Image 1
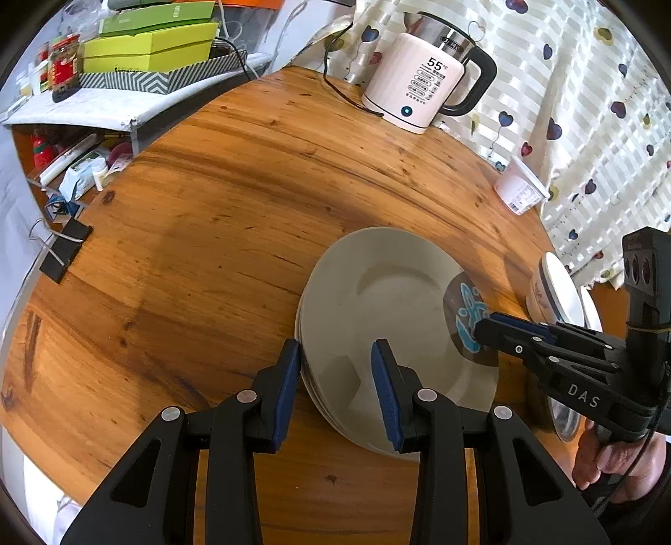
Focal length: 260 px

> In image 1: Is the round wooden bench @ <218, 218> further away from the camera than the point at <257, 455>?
yes
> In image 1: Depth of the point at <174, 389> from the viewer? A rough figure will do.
110 mm
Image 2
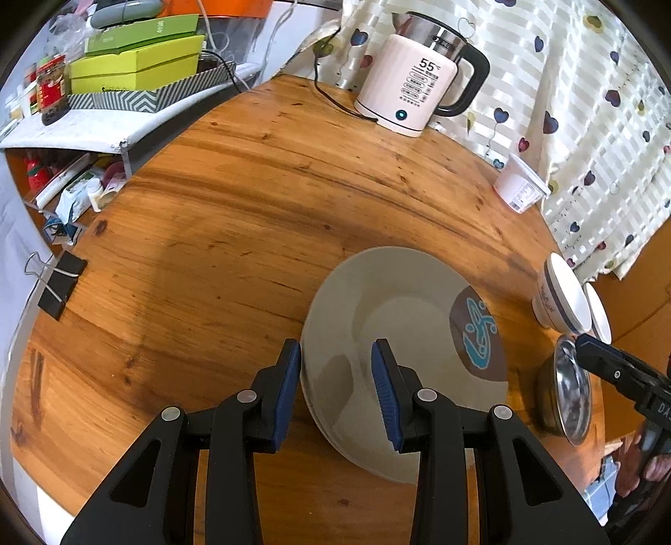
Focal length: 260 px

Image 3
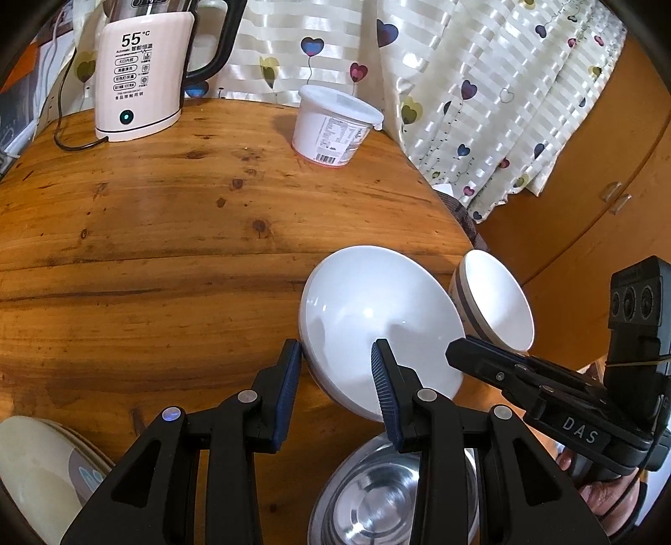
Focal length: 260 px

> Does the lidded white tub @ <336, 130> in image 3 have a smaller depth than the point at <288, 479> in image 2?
no
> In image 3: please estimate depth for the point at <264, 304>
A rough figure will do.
186 mm
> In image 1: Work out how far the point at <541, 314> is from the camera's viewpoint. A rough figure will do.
234 mm
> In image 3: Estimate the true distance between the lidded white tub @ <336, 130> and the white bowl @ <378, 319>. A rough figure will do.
234 mm
